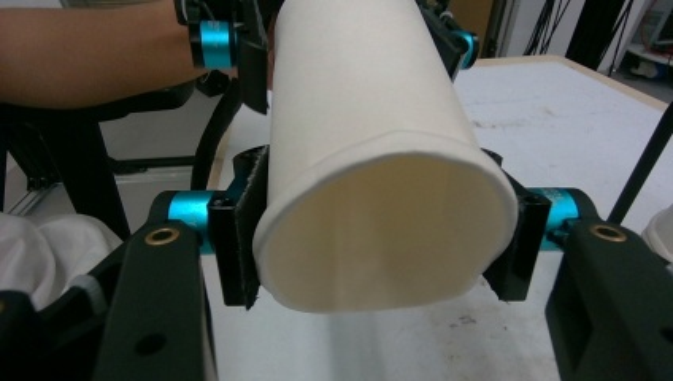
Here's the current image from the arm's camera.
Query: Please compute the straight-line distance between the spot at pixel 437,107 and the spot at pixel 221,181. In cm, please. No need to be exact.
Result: 27 centimetres
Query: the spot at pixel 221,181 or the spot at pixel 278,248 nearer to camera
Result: the spot at pixel 278,248
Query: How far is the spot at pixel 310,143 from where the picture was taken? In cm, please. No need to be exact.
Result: 7 centimetres
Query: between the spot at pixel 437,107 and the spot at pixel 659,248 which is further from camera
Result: the spot at pixel 659,248
